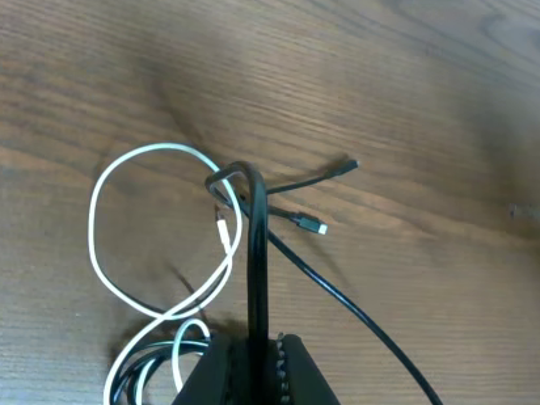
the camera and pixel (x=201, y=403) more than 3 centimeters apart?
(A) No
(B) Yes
(B) Yes

